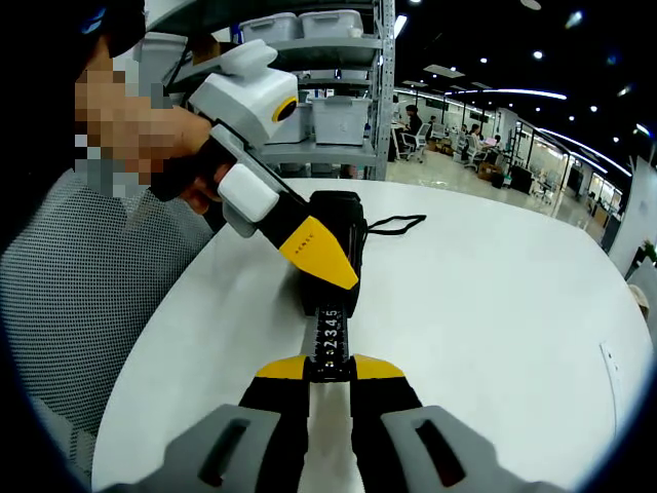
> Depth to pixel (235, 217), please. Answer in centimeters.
13.6 cm.
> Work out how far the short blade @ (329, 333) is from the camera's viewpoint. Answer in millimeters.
128 mm.
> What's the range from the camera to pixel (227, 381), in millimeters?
124 mm.
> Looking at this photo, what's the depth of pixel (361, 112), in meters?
0.890 m.
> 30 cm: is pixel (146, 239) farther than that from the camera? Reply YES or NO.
NO.
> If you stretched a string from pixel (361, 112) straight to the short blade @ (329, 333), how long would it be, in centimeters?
107.1 cm.
